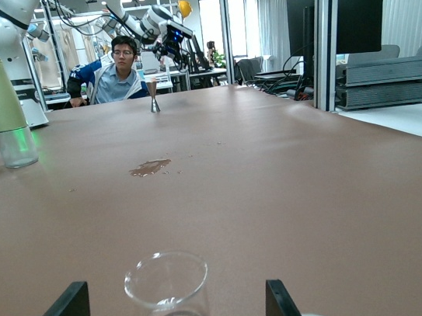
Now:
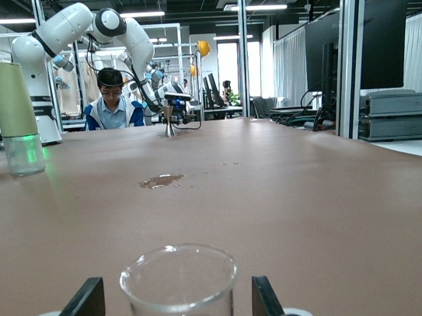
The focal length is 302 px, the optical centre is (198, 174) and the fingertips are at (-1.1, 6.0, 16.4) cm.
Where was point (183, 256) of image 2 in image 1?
[169, 260]
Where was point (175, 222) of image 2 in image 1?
[165, 212]
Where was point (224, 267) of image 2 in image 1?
[199, 268]
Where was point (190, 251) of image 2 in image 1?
[174, 256]
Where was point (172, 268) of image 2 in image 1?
[164, 268]
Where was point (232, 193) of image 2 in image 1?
[215, 178]
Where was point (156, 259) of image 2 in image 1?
[149, 264]
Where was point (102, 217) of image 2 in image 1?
[100, 210]
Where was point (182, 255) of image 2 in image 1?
[168, 260]
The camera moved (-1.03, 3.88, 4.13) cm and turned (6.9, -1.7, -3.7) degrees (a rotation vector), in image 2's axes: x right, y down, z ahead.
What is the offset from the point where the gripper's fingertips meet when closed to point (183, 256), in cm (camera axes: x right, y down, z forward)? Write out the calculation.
In image 1: (169, 260)
Lens distortion: small
Corrected for the turn = (169, 260) rotated by (-6.9, 1.7, 3.7) degrees = (170, 299)
Disparity in y = 299 − 256 = 43 px
Pixels from centre = 299 − 174 = 125 px
Depth = (focal length × move down − pixels from centre × move ahead) ÷ disparity = (302 × 3.88 − 125 × 4.13) ÷ 43 = (1171.76 − 516.25) ÷ 43 = 655.51 ÷ 43 = 15.2 cm
Right of the camera = (x − centre x) × depth ÷ focal length = (183 − 198) × 15.2 ÷ 302 = -0.8 cm
Down from the camera = (y − centre y) × depth ÷ focal length = (256 − 174) × 15.2 ÷ 302 = 4.1 cm
From the fingertips = (right, down, depth) − fingertips = (-0.8, 4.1, 15.2) − (-1.1, 6.0, 16.4) = (0.3, -1.9, -1.2) cm
Between the fingers? no
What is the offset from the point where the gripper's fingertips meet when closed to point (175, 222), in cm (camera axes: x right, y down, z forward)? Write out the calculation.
In image 1: (165, 212)
Lens distortion: small
Corrected for the turn = (165, 212) rotated by (-6.9, 1.7, 3.7) degrees = (170, 248)
Disparity in y = 248 − 222 = 26 px
Pixels from centre = 248 − 174 = 74 px
Depth = (focal length × move down − pixels from centre × move ahead) ÷ disparity = (302 × 3.88 − 74 × 4.13) ÷ 26 = (1171.76 − 305.62) ÷ 26 = 866.14 ÷ 26 = 33.3 cm
Right of the camera = (x − centre x) × depth ÷ focal length = (175 − 198) × 33.3 ÷ 302 = -2.5 cm
Down from the camera = (y − centre y) × depth ÷ focal length = (222 − 174) × 33.3 ÷ 302 = 5.3 cm
From the fingertips = (right, down, depth) − fingertips = (-2.5, 5.3, 33.3) − (-1.1, 6.0, 16.4) = (-1.4, -0.7, 16.9) cm
Between the fingers? no
